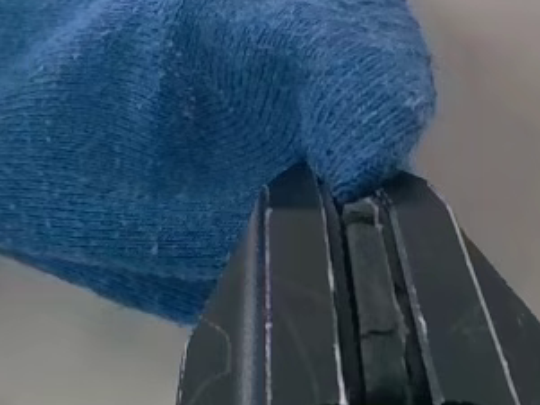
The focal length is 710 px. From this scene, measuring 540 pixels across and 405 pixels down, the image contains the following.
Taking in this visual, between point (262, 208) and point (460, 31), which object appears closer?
point (262, 208)

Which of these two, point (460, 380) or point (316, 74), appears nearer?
point (460, 380)

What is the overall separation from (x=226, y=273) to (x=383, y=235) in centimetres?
1.7

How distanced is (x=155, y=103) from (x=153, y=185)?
0.01m

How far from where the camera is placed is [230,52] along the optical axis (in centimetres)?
10.0

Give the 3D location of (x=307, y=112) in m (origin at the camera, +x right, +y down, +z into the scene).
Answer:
(0.005, -0.012, 0.091)

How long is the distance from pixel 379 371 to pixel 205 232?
1.82 inches

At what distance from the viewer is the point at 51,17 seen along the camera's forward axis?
13.2 centimetres

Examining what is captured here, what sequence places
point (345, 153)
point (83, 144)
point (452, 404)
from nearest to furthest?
point (452, 404), point (345, 153), point (83, 144)

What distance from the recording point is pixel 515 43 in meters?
0.13

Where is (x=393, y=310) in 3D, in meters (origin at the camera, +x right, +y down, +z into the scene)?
(0.012, 0.010, 0.068)

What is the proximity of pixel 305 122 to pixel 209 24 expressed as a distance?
0.02m

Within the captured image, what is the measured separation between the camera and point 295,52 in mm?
94

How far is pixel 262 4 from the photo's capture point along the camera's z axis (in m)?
0.10

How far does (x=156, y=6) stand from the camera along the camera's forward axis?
106 mm

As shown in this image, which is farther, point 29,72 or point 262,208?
point 29,72

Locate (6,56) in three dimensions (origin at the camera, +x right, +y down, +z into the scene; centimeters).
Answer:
(-4.9, -2.7, 12.8)

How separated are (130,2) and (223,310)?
62 mm

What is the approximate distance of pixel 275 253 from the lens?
71 mm

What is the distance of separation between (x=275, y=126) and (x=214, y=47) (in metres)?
0.01

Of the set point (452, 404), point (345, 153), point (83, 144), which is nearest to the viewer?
point (452, 404)

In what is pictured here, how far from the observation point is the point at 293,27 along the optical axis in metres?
0.10

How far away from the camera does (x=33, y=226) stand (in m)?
0.11
